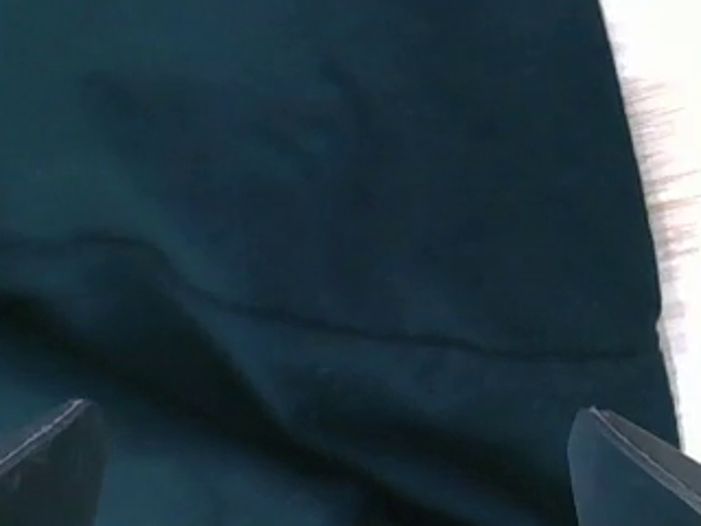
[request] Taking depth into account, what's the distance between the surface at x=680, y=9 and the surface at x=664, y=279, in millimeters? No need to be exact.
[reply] about 59 millimeters
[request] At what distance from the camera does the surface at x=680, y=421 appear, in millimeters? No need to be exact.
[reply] about 206 millimeters
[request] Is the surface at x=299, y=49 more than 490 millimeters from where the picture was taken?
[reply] nope
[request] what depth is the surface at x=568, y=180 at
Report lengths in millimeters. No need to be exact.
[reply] about 199 millimeters
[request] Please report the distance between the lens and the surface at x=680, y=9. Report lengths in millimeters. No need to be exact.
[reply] about 184 millimeters
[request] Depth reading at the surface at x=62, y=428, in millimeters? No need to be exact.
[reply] about 127 millimeters
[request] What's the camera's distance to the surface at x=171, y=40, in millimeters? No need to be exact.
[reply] about 224 millimeters
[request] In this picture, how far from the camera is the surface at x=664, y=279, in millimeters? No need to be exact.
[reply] about 199 millimeters
